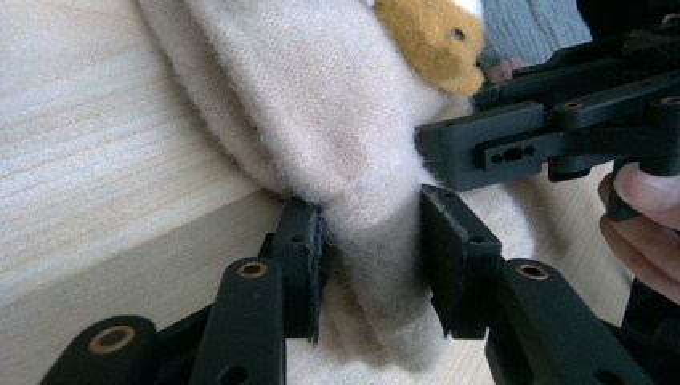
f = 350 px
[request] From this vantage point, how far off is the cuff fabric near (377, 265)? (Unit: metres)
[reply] 0.085 m
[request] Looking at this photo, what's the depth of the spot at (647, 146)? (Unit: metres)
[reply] 0.093 m
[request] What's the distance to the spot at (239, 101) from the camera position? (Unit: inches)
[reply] 3.3 in
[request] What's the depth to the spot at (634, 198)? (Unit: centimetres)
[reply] 12.0 cm
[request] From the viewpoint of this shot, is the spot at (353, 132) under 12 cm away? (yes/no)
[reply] Yes
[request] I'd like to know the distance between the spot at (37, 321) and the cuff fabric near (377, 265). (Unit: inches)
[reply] 2.9 in
